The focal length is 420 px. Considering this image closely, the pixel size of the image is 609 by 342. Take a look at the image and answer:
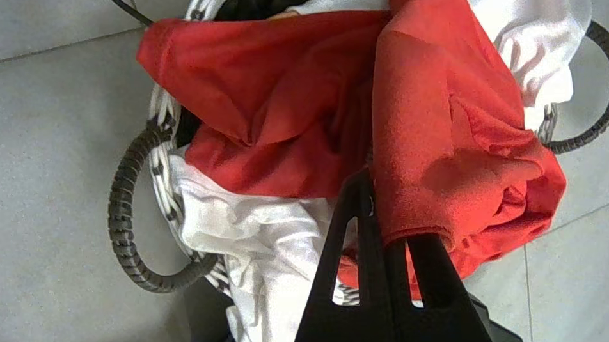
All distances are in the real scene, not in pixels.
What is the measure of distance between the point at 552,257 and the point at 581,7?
805 millimetres

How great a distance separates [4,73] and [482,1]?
56.0 centimetres

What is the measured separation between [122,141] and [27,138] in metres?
0.11

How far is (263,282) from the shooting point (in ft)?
1.18

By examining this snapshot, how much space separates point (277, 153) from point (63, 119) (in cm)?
40.1

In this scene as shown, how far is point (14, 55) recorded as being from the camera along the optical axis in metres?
0.56

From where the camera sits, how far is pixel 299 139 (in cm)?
32.8

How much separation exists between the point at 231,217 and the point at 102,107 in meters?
0.36

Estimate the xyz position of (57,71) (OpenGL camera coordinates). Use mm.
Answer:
(-317, 127, -583)

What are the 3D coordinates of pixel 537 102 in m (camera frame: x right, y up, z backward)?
(0.181, 0.054, -0.320)

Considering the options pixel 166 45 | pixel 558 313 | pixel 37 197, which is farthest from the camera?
pixel 558 313

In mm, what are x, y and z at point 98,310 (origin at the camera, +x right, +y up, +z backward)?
(-311, -212, -654)

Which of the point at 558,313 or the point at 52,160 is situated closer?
the point at 52,160

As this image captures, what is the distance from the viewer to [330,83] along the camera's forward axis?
1.047 ft

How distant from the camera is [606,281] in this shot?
1021 millimetres

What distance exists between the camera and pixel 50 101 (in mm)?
586

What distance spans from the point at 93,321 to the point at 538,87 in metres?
0.67

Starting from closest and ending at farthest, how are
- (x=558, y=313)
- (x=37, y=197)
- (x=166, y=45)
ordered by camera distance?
(x=166, y=45), (x=37, y=197), (x=558, y=313)

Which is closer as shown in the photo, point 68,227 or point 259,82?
point 259,82

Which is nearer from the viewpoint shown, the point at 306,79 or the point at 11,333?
the point at 306,79

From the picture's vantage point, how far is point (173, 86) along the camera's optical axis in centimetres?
30.4

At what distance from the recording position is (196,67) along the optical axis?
11.86 inches

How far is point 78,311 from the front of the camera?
2.115 ft
